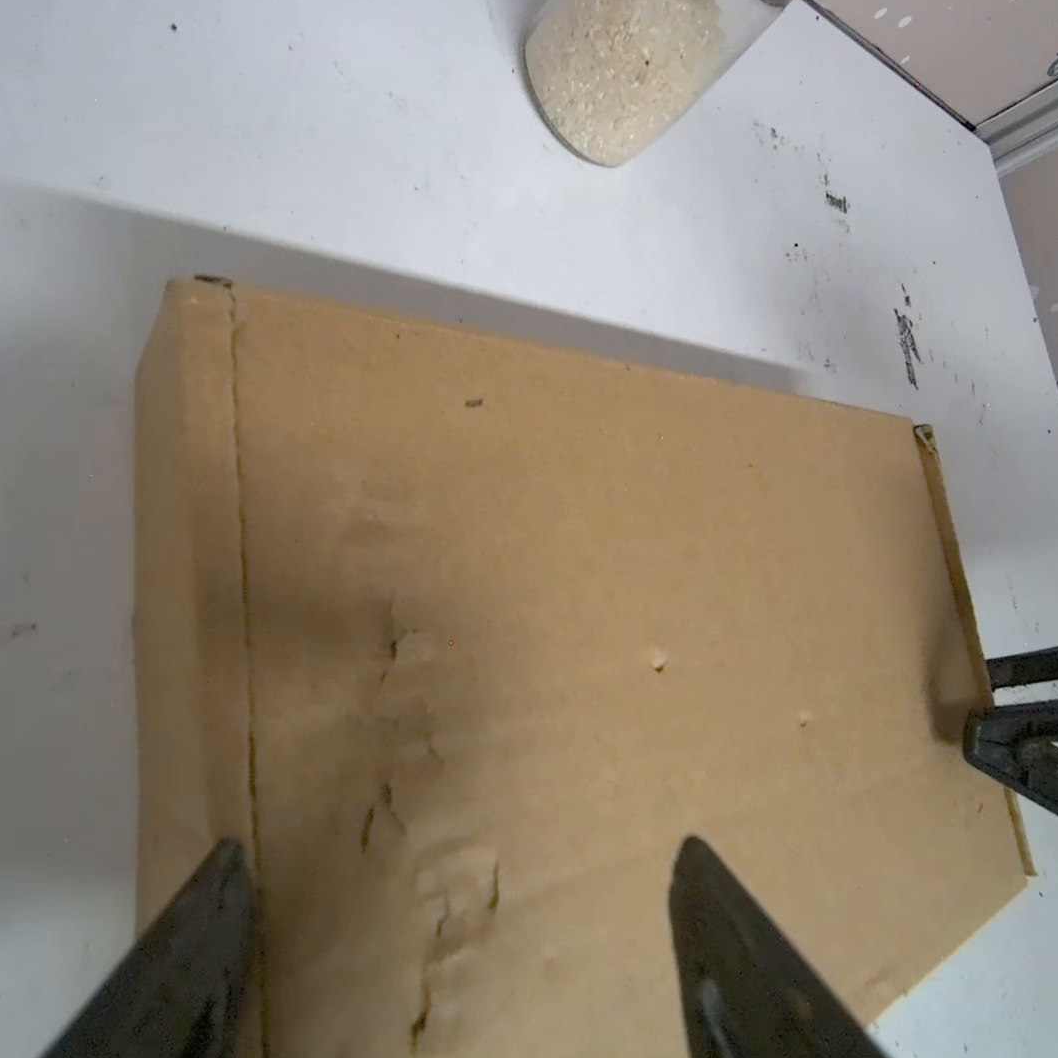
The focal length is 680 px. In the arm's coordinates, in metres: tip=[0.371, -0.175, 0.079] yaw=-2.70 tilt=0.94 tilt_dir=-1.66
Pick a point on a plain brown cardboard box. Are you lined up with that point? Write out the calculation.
Plain brown cardboard box: at (599, 626)
Going straight down, the gripper lands at: (387, 853)
Gap right in the image ≈ 0.052 m
Gap up in the image ≈ 0.037 m
Image right, in the arm's axes = (cos(yaw), sin(yaw)) = (cos(-2.70), sin(-2.70)) = (-0.904, -0.427)
Image up, in the arm's axes = (-sin(yaw), cos(yaw)) = (0.427, -0.904)
Move = gap right × image right + gap up × image up = 0.052 × (-0.904, -0.427) + 0.037 × (0.427, -0.904) = (-0.031, -0.056) m
New position = tip + move = (0.371, -0.175) + (-0.031, -0.056) = (0.340, -0.231) m
Length of the move = √((-0.031)² + (-0.056)²) = 0.064 m
Lined up (within 0.02 m)? 0.064 ≥ 0.02, so no
